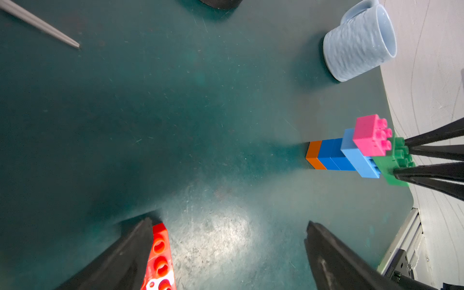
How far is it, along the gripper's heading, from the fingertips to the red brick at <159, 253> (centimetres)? Approx. 1.0 cm
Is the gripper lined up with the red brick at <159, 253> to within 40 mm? No
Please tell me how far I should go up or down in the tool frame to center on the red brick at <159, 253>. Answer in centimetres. Down: 3.6 cm
